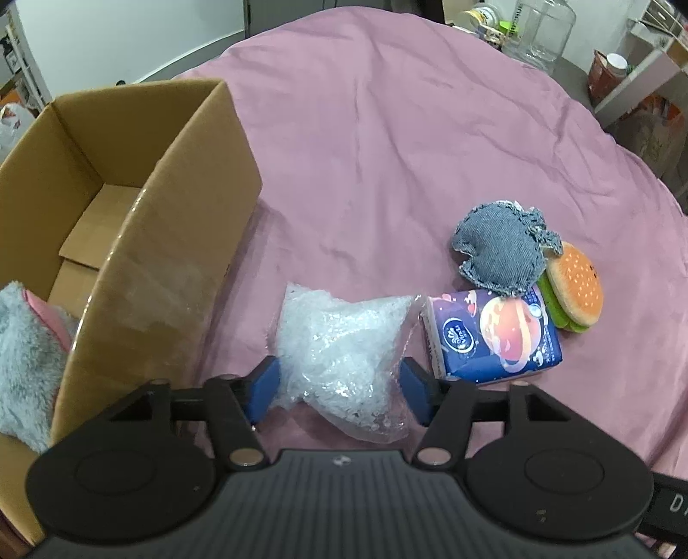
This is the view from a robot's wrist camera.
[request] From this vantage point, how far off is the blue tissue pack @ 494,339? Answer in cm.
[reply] From the viewpoint of this photo, the blue tissue pack @ 494,339 is 14.7 centimeters away.
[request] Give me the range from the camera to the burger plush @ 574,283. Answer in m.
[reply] The range from the camera to the burger plush @ 574,283 is 0.154 meters.
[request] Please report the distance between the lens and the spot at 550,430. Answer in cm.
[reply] The distance between the lens and the spot at 550,430 is 6.0 centimeters.
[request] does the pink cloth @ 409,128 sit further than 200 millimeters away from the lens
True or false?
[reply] True.
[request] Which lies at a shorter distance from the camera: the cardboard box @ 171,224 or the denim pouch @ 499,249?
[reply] For the cardboard box @ 171,224 versus the denim pouch @ 499,249, closer to the camera is the cardboard box.
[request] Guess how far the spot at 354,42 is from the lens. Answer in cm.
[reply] The estimated depth of the spot at 354,42 from the camera is 29.2 centimeters.
